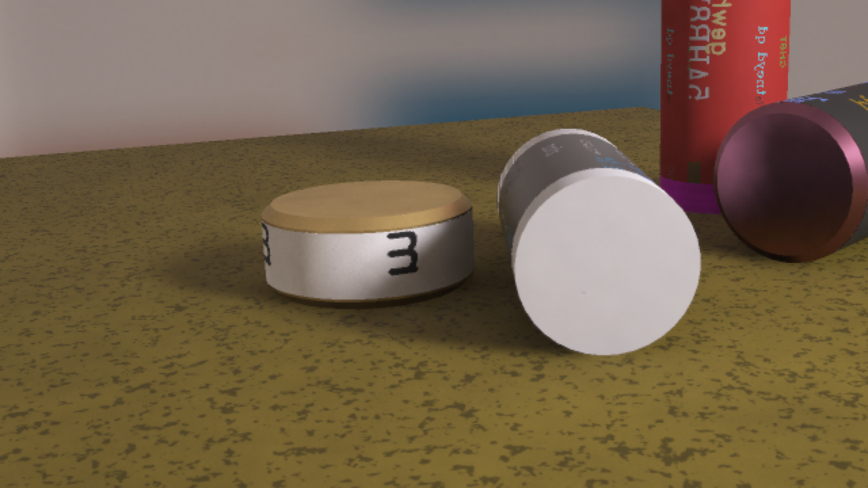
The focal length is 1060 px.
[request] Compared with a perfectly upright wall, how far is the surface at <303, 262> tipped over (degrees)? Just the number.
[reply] 0
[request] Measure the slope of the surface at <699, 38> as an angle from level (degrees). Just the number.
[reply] 90
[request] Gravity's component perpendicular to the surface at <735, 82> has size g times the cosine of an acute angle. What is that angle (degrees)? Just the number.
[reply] 90
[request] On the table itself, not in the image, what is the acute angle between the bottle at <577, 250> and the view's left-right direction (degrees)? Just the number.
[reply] 90
